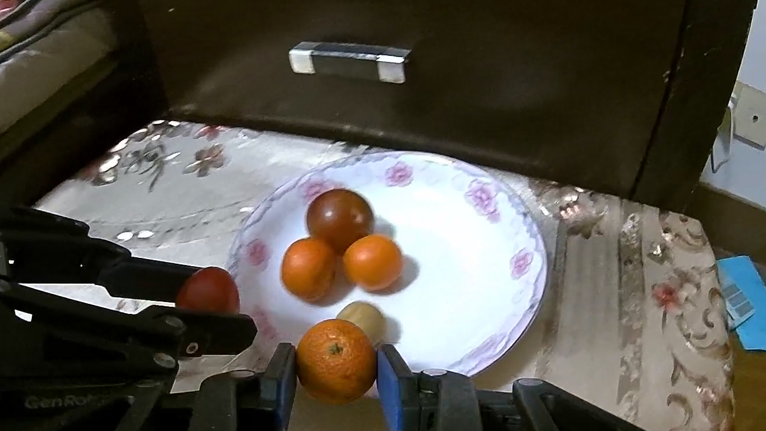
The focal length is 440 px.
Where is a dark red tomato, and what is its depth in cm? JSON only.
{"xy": [340, 217], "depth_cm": 25.3}
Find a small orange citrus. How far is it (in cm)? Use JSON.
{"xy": [337, 363], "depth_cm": 13.1}
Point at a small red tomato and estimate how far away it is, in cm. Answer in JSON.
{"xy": [209, 289], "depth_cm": 18.1}
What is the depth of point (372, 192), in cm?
30.3
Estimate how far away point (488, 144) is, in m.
0.303
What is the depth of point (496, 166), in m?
0.313
